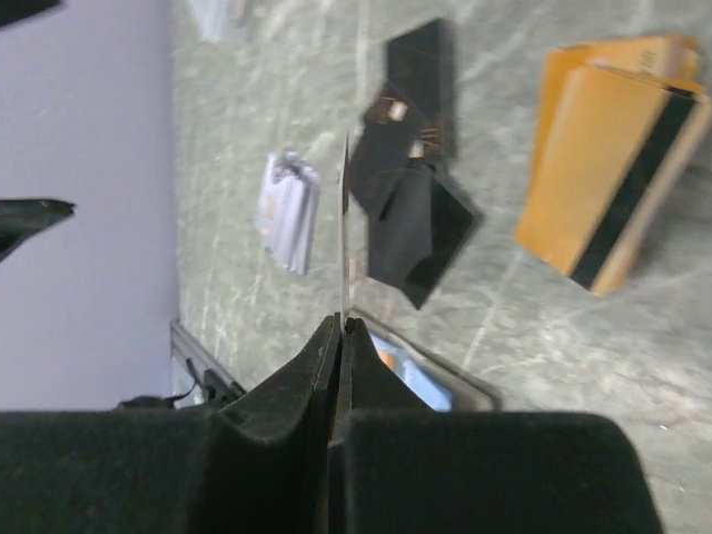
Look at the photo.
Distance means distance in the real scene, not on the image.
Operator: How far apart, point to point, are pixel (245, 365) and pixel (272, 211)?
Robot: roughly 22.6 centimeters
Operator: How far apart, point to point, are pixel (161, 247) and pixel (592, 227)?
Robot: roughly 75.2 centimeters
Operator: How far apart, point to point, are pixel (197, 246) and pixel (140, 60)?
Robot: roughly 30.3 centimeters
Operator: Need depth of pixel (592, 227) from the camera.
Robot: It's 20.9 centimeters away.
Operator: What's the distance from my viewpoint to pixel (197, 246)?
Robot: 71.9 centimeters.
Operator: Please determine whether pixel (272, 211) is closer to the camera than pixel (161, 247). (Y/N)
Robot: Y
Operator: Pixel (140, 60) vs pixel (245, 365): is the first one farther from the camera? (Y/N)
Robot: Y
